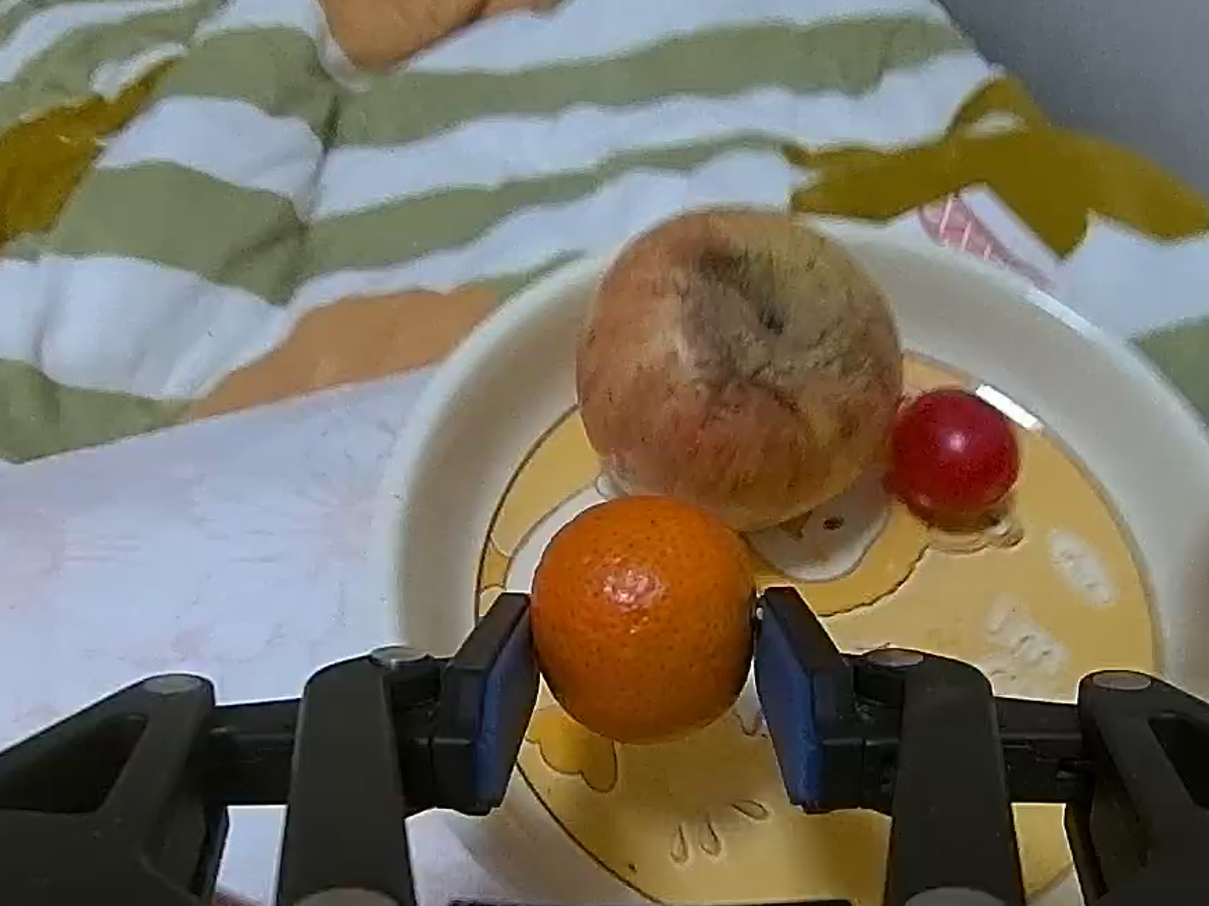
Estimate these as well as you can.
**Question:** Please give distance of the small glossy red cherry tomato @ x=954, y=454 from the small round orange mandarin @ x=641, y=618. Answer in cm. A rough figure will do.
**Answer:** About 13 centimetres.

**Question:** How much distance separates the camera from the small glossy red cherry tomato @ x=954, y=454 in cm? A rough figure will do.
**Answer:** About 24 centimetres.

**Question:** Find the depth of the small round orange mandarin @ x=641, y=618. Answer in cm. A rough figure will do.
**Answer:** About 13 centimetres.

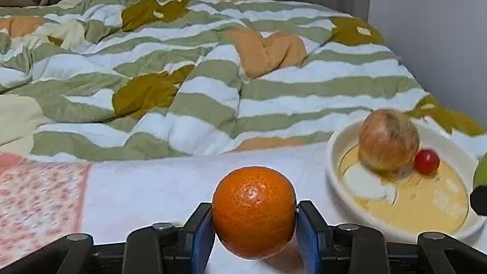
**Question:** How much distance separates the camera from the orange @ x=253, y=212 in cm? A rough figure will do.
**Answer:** About 13 centimetres.

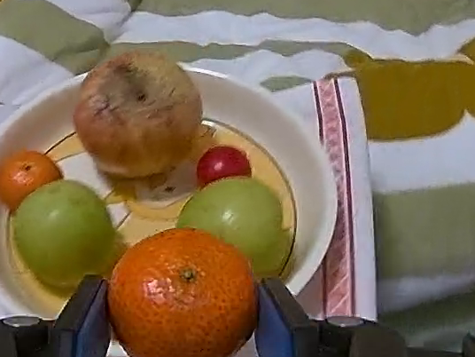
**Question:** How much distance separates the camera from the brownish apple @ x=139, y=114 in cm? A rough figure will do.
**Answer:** About 35 centimetres.

